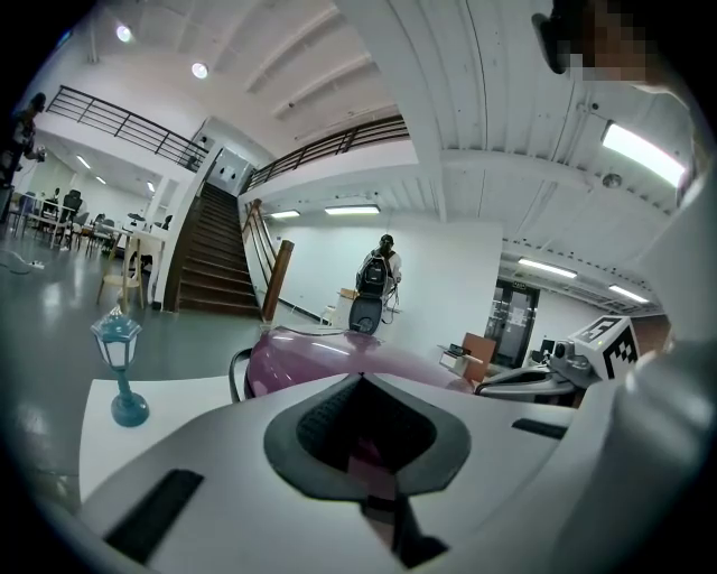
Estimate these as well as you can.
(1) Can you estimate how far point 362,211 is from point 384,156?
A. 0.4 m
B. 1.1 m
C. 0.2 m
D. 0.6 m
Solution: B.
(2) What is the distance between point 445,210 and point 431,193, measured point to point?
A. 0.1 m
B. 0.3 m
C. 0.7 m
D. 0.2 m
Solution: B.
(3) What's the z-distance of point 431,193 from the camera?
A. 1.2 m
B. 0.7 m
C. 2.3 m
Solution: C.
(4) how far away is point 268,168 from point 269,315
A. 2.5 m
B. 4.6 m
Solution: B.
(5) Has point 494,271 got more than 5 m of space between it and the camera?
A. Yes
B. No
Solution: B.
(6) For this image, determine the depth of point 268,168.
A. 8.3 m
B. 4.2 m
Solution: B.
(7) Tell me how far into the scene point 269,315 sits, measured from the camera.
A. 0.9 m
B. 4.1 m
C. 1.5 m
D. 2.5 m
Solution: D.
